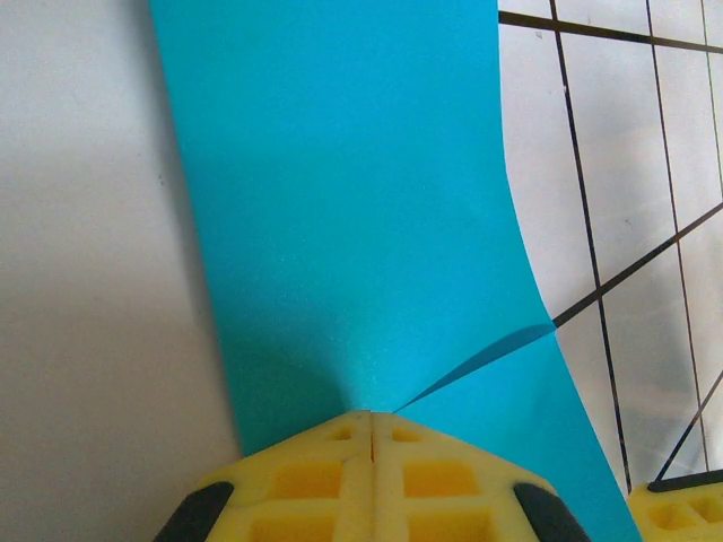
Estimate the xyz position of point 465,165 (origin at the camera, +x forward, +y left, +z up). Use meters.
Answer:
(0.123, -0.029, 0.030)

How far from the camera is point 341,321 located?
0.10m

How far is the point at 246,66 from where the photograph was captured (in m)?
0.08

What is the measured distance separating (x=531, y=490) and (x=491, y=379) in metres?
0.07

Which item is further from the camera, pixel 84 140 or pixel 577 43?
pixel 577 43

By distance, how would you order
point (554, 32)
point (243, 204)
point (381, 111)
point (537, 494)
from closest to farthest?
point (537, 494) < point (243, 204) < point (381, 111) < point (554, 32)

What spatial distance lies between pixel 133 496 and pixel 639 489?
0.494 ft

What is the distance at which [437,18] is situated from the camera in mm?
117

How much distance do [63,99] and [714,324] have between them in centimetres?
33.9

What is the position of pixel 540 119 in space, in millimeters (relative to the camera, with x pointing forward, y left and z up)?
(150, -61, 52)

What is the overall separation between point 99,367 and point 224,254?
0.03m

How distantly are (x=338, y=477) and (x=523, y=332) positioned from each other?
86mm

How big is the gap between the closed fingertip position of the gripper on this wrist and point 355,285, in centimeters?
3.2

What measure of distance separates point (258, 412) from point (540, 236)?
0.11 meters

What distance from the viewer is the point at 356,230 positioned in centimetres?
9.8

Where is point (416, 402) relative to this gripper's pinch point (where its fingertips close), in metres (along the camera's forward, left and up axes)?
(0.014, -0.012, 0.003)

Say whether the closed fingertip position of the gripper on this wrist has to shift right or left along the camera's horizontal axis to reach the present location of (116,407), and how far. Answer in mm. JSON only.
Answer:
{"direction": "left", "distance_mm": 39}

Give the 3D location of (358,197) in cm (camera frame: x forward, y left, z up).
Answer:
(9.9, 0.0, 1.7)

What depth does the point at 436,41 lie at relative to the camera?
116 millimetres

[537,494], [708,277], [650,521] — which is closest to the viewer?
[537,494]

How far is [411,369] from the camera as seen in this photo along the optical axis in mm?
107

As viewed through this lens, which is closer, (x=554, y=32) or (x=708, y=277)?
(x=554, y=32)

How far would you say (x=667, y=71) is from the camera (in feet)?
0.77

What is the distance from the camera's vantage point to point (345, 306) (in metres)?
0.10

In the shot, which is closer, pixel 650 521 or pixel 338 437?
pixel 338 437

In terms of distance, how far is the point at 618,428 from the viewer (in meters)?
0.18

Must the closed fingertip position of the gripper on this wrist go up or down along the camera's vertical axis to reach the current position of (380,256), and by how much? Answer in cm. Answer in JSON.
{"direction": "up", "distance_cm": 3.8}
